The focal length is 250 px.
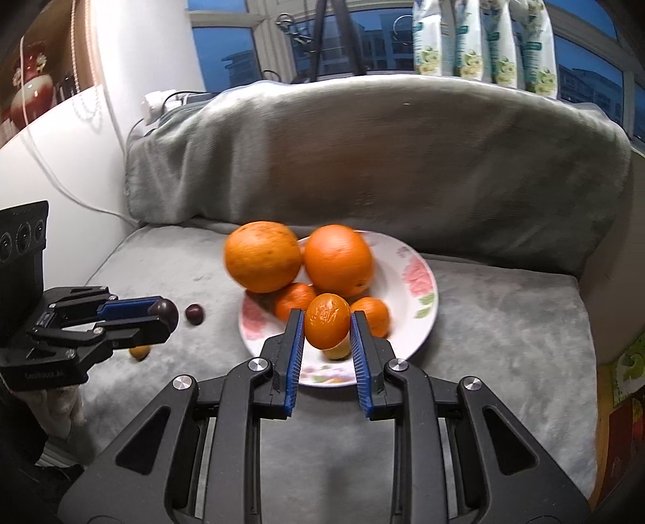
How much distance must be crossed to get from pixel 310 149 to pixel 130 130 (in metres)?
0.487

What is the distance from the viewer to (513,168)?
0.169 meters

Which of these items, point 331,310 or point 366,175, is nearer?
point 331,310

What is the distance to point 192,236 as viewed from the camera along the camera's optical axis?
38.7 cm

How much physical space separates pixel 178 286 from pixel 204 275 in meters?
0.044

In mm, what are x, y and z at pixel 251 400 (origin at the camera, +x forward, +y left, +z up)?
(62, 21, -43)

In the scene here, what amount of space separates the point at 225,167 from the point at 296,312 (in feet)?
0.909

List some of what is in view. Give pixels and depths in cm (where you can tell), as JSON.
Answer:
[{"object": "cable", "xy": [58, 184]}, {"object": "small mandarin", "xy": [327, 325], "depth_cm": 11.1}, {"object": "small yellow-brown fruit", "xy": [140, 353], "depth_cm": 20.7}]

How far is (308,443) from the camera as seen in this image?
14.0cm

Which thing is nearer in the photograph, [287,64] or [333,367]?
[333,367]

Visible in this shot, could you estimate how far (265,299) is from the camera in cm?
23.4

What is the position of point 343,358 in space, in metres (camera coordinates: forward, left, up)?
(0.183, -0.015, -0.082)

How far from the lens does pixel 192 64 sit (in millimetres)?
476

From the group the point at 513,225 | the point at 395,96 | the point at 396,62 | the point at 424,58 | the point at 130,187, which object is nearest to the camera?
the point at 395,96

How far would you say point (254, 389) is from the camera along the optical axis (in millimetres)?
69

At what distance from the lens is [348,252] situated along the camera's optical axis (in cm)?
20.5

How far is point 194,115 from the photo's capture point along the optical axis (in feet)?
0.929

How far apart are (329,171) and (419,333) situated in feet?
0.596
